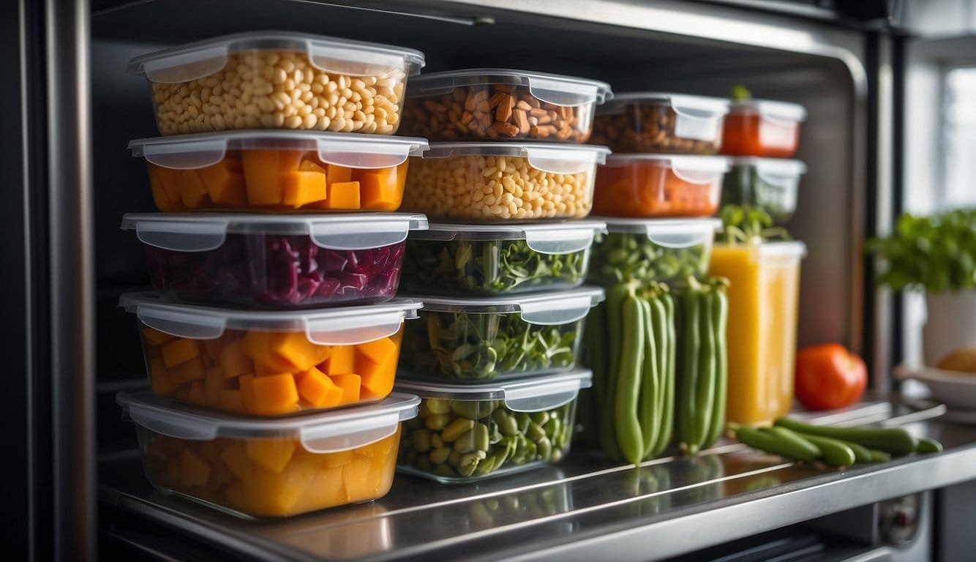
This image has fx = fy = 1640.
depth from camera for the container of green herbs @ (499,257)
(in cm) 108.6 cm from the camera.
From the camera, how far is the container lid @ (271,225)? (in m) Its depth is about 0.971 m.
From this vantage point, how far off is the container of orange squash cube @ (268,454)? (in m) Estimated at 0.975 m.
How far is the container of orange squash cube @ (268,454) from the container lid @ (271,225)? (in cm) That's roughly 13.6 cm.
